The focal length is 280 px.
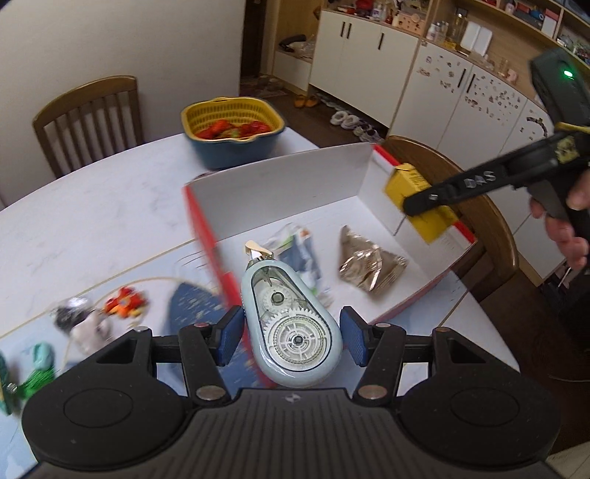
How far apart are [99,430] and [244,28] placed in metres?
3.185

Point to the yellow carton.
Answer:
[433, 226]

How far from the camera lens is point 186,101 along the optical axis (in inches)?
41.86

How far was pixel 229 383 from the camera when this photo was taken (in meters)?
0.255

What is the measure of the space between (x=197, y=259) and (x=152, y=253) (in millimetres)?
66

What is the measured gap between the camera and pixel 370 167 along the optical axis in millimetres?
403

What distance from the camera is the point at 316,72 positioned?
7.149ft

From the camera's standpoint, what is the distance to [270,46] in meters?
2.395

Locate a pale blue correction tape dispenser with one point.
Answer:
[291, 317]

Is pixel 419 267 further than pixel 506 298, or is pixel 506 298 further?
pixel 506 298

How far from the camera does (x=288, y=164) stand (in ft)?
1.080

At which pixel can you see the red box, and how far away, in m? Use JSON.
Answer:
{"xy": [280, 192], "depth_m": 0.358}

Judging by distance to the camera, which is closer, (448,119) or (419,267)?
(419,267)

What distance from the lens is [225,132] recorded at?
0.442 metres

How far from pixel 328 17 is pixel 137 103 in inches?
74.07

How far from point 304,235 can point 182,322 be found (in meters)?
0.174

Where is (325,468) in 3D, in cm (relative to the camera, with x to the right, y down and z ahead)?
(0.6, 4.0, 3.8)

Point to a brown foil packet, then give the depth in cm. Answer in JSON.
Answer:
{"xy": [369, 265], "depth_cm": 32.3}

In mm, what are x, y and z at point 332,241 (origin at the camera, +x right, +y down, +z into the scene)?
(56, -8, 388)

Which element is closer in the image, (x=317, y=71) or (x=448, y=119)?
(x=448, y=119)

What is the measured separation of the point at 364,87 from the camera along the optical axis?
188.7 cm
